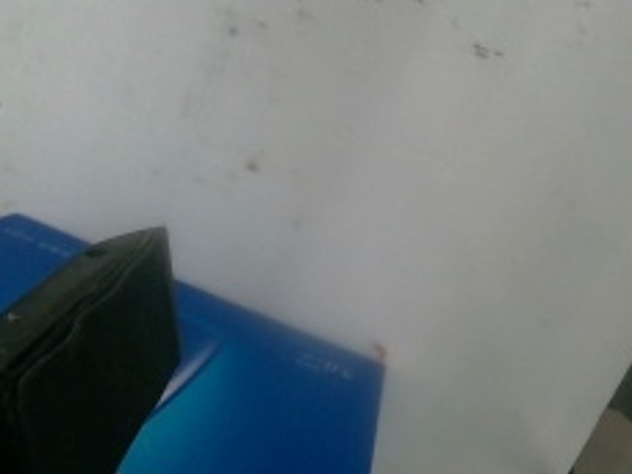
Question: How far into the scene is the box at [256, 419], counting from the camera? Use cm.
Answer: 28.3 cm

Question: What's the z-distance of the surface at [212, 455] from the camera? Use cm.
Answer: 25.4 cm

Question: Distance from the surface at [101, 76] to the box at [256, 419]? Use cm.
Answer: 21.3 cm

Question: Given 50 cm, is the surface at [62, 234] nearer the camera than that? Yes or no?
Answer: yes

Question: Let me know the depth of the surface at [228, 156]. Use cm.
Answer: 35.6 cm

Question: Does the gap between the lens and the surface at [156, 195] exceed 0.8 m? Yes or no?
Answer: no

